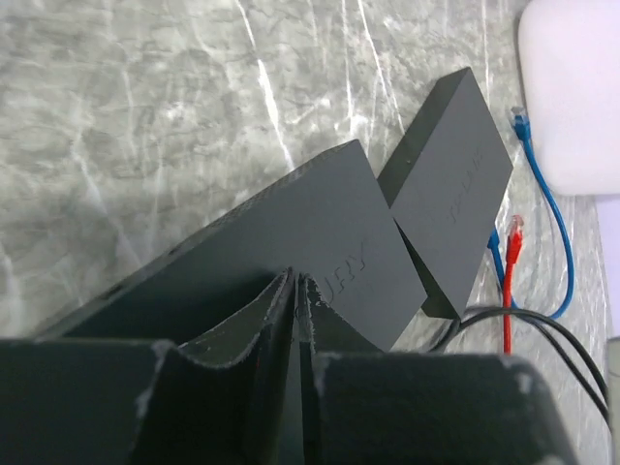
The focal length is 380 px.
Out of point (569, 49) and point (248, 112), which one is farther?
point (569, 49)

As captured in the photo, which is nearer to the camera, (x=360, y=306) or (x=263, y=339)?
(x=263, y=339)

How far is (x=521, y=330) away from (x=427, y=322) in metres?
0.17

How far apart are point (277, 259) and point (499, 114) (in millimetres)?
327

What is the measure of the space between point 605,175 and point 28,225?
48.4 centimetres

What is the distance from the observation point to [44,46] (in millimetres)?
124

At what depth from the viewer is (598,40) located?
354 millimetres

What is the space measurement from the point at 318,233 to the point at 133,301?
0.07m

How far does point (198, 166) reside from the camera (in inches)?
6.21

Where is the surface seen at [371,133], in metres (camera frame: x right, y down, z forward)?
(0.039, -0.063, 0.235)

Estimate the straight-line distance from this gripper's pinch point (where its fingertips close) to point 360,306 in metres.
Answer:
0.04

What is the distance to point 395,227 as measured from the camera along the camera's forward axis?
0.19m

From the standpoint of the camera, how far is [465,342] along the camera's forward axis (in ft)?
0.97

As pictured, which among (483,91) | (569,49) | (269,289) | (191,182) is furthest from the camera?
(569,49)

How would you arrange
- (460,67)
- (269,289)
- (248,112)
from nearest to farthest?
(269,289), (248,112), (460,67)

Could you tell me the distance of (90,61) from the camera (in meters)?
0.13

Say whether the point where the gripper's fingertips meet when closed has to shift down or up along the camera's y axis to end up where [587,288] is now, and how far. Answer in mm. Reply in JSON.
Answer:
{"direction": "down", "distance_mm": 59}

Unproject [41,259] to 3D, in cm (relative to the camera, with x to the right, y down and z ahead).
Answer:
(-8.6, 0.8, 12.0)

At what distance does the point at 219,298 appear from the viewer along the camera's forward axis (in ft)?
0.42

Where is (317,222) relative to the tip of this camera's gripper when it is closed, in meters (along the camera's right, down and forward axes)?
(0.009, -0.023, 0.009)

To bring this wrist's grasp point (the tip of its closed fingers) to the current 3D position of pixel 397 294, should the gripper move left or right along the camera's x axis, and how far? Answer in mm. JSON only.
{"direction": "right", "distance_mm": 51}

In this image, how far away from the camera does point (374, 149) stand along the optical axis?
0.24m

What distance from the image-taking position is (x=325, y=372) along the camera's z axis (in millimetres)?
32

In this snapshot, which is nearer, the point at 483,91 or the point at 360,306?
the point at 360,306

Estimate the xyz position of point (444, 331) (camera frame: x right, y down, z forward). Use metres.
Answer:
(0.098, 0.070, 0.273)

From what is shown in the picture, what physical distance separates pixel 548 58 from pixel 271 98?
358 mm

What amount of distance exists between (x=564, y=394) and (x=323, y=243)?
1.480ft
